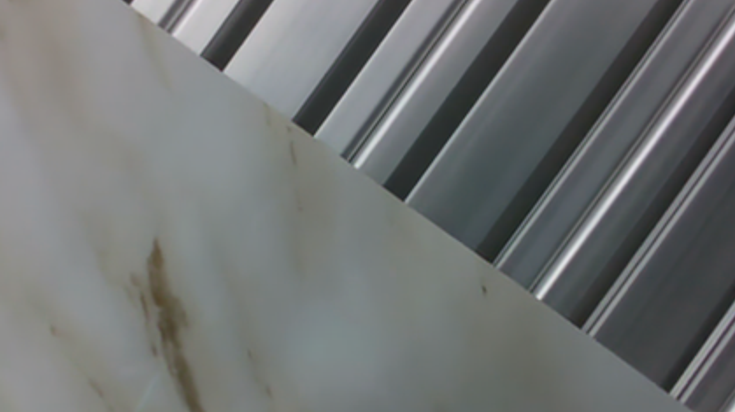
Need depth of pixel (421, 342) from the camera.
0.279 m.

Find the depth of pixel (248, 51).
0.280 m.

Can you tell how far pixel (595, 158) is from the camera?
0.291 m.

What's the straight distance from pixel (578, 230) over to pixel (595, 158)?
0.026 m.

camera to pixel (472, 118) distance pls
0.287 m.

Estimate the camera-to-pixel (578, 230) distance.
0.288 m.

